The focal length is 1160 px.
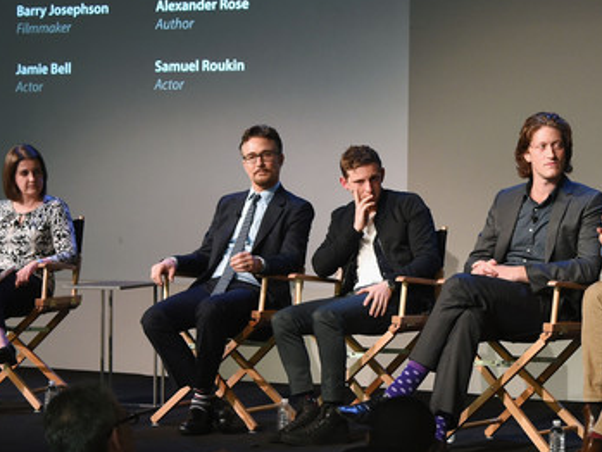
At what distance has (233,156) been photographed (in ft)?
22.5

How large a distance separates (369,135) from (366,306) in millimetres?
1891

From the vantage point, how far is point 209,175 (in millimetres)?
6914

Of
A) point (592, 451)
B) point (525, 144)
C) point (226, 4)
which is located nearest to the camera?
point (592, 451)

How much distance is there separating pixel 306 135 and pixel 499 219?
203 cm

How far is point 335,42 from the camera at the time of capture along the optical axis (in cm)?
664

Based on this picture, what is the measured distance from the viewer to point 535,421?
5251 millimetres

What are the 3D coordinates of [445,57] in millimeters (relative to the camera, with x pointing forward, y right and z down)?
(6374, 795, -921)

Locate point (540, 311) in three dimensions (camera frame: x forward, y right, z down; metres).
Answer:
(4.51, 0.94, 0.33)

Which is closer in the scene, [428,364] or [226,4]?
[428,364]

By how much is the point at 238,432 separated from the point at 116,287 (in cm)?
90

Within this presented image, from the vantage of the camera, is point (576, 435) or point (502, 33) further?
point (502, 33)

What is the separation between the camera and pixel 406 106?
6456 mm

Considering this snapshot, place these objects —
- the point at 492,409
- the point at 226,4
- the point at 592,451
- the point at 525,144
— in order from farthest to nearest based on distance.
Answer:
the point at 226,4
the point at 492,409
the point at 525,144
the point at 592,451

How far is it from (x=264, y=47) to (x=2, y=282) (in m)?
2.17

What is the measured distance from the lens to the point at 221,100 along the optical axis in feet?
22.6

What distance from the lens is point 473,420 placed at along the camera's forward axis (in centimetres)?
546

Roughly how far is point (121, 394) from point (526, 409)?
7.07 feet

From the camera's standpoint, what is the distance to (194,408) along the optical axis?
16.4 ft

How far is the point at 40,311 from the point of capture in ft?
18.3

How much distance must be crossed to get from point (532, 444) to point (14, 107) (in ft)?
13.7

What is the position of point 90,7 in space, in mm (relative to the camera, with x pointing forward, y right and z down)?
(7213, -1293, -1339)
